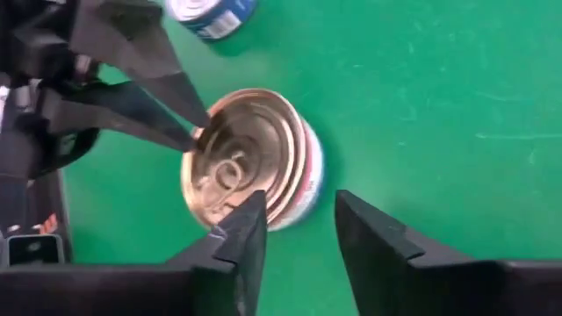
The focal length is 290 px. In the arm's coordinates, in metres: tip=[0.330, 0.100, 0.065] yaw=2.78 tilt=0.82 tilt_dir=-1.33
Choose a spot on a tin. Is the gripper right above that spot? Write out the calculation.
Tin: pixel (250, 158)
Going straight down, the gripper lands at: (358, 216)
Gap right in the image ≈ -0.048 m
Gap up in the image ≈ 0.031 m
Image right, in the arm's axes = (cos(yaw), sin(yaw)) = (cos(2.78), sin(2.78)) = (-0.935, 0.354)
Image up, in the arm's axes = (-sin(yaw), cos(yaw)) = (-0.354, -0.935)
Move = gap right · image right + gap up · image up = -0.048 · (-0.935, 0.354) + 0.031 · (-0.354, -0.935) = (0.034, -0.046) m
Goal = tip + move = (0.330, 0.100) + (0.034, -0.046) = (0.364, 0.054) m
Distance to move = √(0.034² + (-0.046)²) = 0.057 m
Lined up (within 0.02 m)? 0.057 ≥ 0.02, so no
